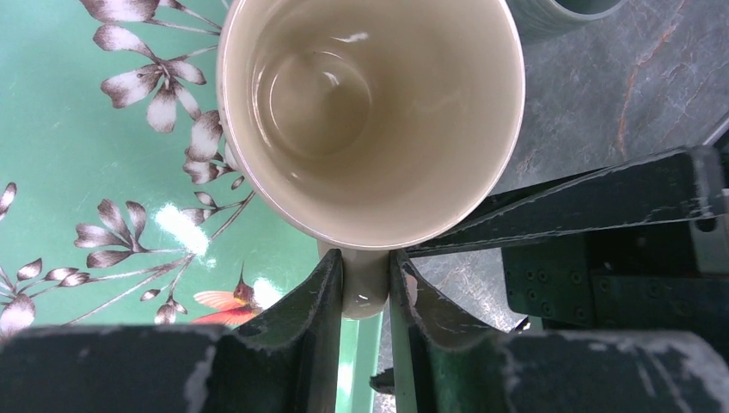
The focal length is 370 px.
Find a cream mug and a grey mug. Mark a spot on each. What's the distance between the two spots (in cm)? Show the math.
Cream mug: at (370, 88), depth ≈ 15.6 cm
Grey mug: at (545, 17), depth ≈ 19.6 cm
Difference across the image ≈ 10.6 cm
Depth difference = 19.6 - 15.6 = 4.0 cm
Distance = √(difference across the image² + depth difference²) = √(10.6² + 4.0²) = 11.3 cm
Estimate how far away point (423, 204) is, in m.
0.115
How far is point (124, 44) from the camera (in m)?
0.197
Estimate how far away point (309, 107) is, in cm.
15.1
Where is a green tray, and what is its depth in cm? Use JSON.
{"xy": [135, 223], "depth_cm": 21.6}
